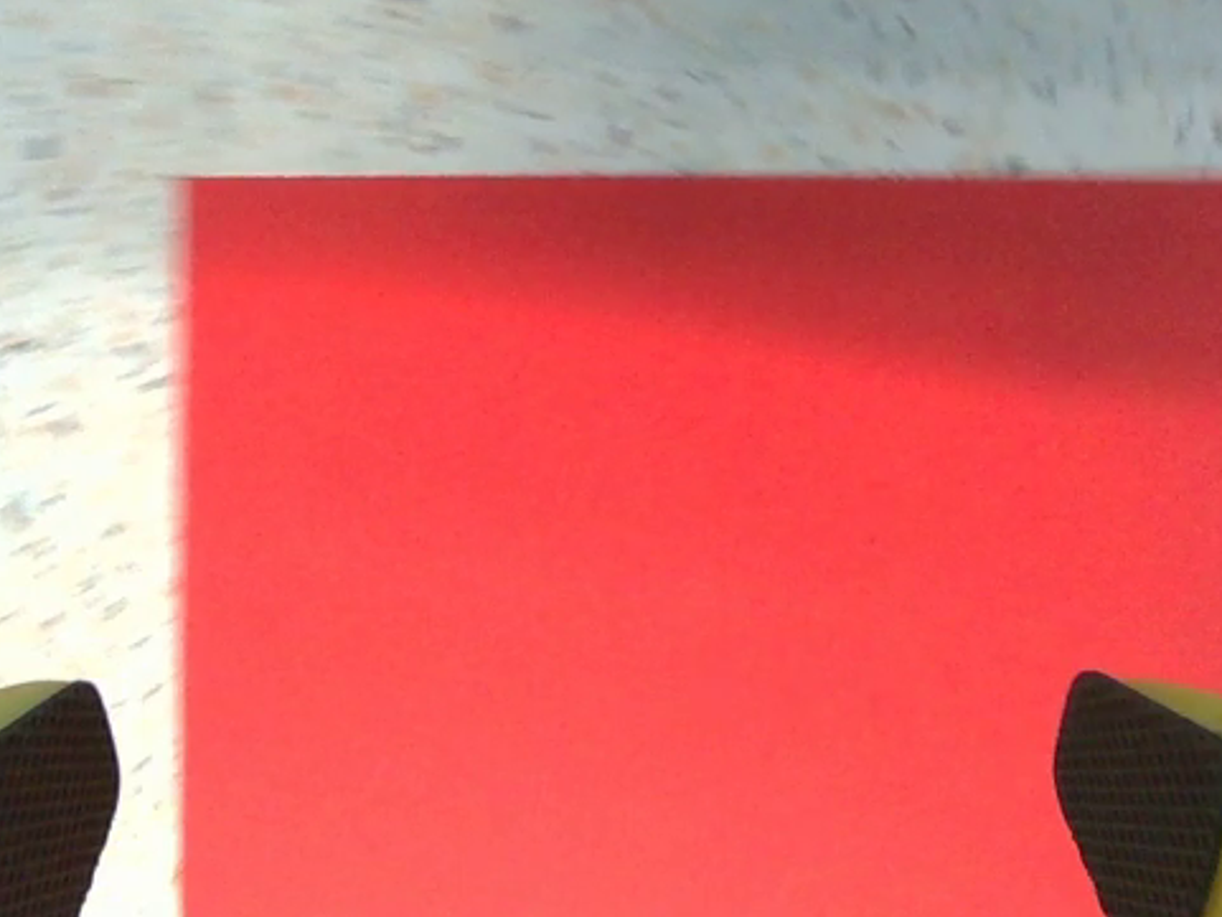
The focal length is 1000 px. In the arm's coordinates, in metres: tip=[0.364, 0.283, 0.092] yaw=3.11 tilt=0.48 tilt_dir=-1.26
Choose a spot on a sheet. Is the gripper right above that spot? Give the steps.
Sheet: at (750, 557)
Going straight down, the gripper lands at: (667, 559)
Error right in the image ≈ 0.014 m
Error up in the image ≈ 0.000 m
Image right, in the arm's axes = (cos(yaw), sin(yaw)) = (cos(3.11), sin(3.11)) = (-1.000, 0.032)
Image up, in the arm's axes = (-sin(yaw), cos(yaw)) = (-0.032, -1.000)
Move = error right * image right + error up * image up = 0.014 * (-1.000, 0.032) + 0.000 * (-0.032, -1.000) = (-0.014, 0.000) m
Target = tip + move = (0.364, 0.283) + (-0.014, 0.000) = (0.350, 0.283) m
Length of the move = sqrt((-0.014)^2 + 0.000^2) = 0.014 m
Lined up (within 0.02 m)? 0.014 < 0.02, so yes
